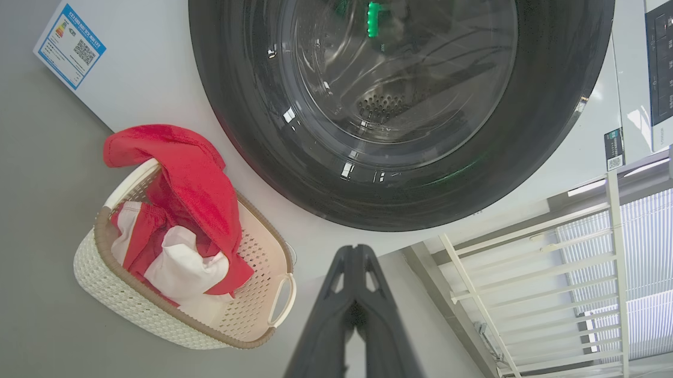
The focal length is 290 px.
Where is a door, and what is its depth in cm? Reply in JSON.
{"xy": [570, 116], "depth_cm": 34.7}
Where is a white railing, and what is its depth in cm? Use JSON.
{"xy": [620, 286], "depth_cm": 166.2}
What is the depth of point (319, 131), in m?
0.462
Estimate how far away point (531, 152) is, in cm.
38.4
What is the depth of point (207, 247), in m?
0.451
